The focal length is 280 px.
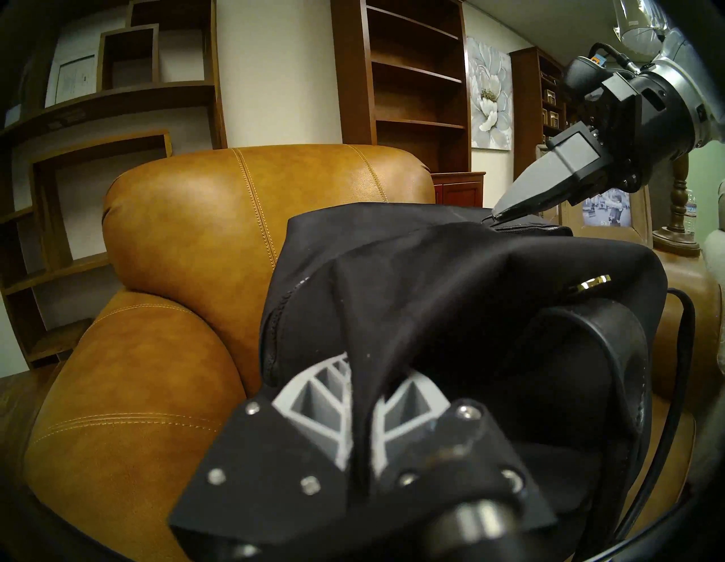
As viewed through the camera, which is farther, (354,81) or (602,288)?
(354,81)

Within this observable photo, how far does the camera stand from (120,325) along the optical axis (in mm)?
340

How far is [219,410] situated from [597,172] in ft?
1.251

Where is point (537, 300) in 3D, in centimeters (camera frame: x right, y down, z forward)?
(8.1, 1.0, 12.0)

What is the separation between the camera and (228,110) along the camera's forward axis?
1.318 metres

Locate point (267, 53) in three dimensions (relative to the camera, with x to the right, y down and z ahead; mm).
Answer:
(-515, -1247, 1333)

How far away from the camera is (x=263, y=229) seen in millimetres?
495

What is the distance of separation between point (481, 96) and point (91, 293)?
10.632 feet

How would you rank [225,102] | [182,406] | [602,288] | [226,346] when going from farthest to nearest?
[225,102], [226,346], [182,406], [602,288]

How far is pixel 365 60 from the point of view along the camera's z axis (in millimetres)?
1339

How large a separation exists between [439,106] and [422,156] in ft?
1.403

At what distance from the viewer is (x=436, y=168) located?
220.3cm

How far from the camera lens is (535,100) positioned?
247.7cm

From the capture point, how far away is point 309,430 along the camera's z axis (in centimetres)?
7.3

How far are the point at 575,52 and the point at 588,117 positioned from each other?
460.9cm

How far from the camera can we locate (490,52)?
2271 millimetres

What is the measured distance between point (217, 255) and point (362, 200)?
321mm

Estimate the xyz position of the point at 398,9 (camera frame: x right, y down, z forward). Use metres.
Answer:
(0.268, -1.885, 1.606)

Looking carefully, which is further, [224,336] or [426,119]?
[426,119]

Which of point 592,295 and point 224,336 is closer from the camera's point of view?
point 592,295

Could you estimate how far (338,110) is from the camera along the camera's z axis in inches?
64.92

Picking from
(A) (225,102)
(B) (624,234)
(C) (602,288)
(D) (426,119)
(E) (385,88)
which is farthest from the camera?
(D) (426,119)

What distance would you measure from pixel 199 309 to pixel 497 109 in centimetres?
313.7
